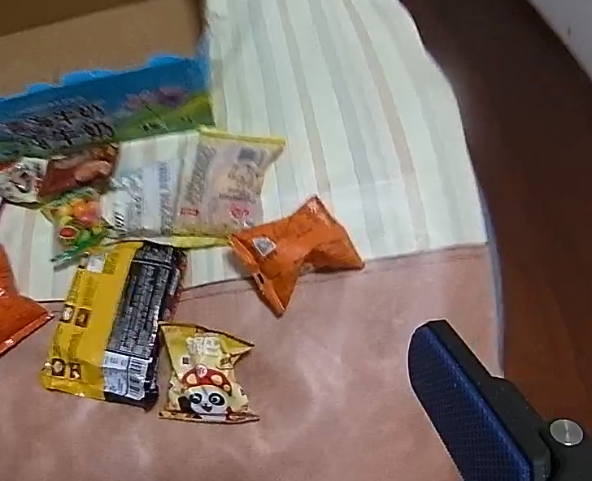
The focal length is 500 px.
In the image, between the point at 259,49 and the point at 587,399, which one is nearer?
the point at 259,49

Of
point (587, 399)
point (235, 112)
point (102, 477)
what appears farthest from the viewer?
point (587, 399)

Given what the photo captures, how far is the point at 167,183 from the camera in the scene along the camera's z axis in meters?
0.47

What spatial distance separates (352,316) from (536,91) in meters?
1.57

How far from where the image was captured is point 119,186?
478mm

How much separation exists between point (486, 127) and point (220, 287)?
1347 millimetres

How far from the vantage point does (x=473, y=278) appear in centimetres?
44.2

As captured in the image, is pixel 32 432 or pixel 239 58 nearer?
pixel 32 432

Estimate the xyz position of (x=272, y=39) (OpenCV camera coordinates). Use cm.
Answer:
(-2.3, -23.1, 55.0)

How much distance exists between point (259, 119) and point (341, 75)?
103 mm

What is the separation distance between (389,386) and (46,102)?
0.41 metres

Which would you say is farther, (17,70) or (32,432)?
(17,70)

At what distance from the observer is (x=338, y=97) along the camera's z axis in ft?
1.66

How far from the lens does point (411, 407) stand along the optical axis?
0.40 metres

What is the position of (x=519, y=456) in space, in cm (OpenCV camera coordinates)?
(4.3, 4.0, 8.1)

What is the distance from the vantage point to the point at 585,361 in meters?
1.18

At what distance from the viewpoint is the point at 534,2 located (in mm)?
1751

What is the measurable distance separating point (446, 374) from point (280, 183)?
0.37 m

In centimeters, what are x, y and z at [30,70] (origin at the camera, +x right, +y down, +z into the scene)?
(-33.7, -21.7, 55.3)

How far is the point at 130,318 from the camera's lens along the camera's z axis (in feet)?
1.36

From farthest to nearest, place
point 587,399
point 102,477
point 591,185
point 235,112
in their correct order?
point 591,185
point 587,399
point 235,112
point 102,477

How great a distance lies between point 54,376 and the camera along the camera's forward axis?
0.40m

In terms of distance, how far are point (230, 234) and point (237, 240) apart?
0.070 feet
